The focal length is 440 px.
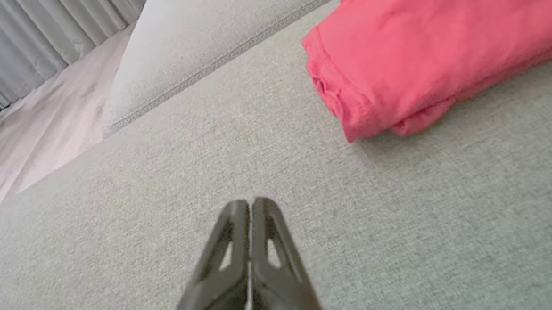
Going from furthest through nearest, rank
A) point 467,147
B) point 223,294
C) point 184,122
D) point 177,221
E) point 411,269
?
point 184,122, point 177,221, point 467,147, point 411,269, point 223,294

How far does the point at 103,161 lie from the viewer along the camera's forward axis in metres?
0.40

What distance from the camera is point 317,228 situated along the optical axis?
0.20 m

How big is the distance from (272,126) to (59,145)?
77.31 inches

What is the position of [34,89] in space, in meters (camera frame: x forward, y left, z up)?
(3.724, 2.112, 0.576)

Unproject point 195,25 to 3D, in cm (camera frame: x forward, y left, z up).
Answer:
(71.0, 13.0, 20.8)

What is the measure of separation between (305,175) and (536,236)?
10.8 cm

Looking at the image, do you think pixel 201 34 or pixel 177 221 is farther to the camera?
pixel 201 34

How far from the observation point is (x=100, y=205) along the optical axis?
32.2 centimetres

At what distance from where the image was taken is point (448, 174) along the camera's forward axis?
19.4cm

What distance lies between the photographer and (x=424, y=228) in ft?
0.59

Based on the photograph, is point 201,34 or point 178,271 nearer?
point 178,271

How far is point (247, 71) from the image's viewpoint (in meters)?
0.39

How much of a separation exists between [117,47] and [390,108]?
10.506 ft

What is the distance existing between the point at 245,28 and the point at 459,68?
0.46m

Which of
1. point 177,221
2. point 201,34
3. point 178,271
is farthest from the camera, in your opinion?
point 201,34

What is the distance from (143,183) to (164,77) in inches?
14.58

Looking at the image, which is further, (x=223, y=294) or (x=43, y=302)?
(x=43, y=302)

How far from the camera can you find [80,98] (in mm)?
2513

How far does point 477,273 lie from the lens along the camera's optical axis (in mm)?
160

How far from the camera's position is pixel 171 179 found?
0.974ft

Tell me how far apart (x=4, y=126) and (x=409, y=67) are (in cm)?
349.4

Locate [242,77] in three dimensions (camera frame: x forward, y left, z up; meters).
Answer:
(0.380, 0.030, 0.067)
